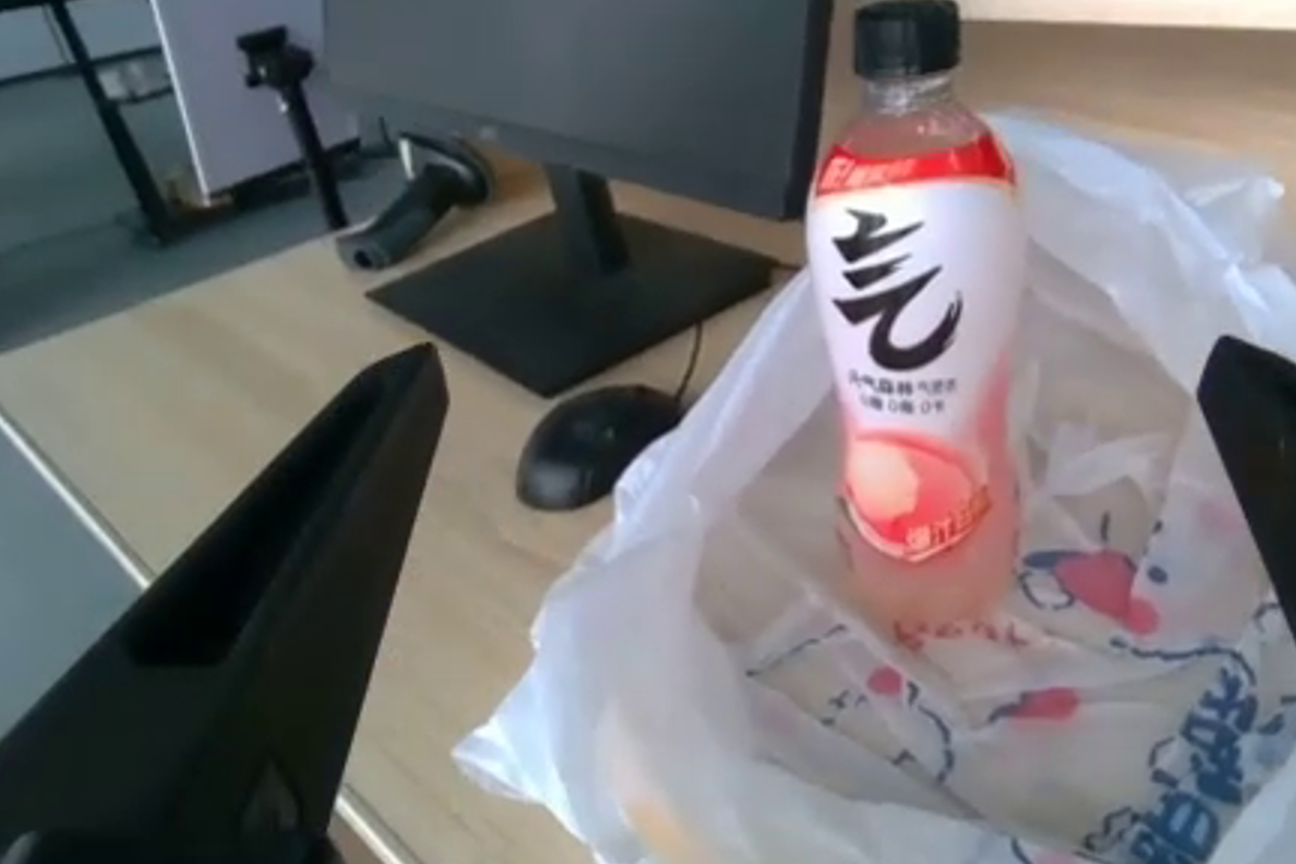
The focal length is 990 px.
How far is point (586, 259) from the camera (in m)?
0.650
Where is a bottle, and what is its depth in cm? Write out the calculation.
Pixel: (919, 241)
Opposite edges: (820, 312), (1018, 312)
Span in pixels = 1018 - 820 = 198 px
True span ≈ 6.0 cm
Depth = focal length × true span / span in pixels = 990 × 6.0 / 198 = 30.0 cm
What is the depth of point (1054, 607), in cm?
36.1
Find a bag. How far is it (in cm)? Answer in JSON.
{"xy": [1066, 751], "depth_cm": 30.4}
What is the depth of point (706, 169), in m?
0.460
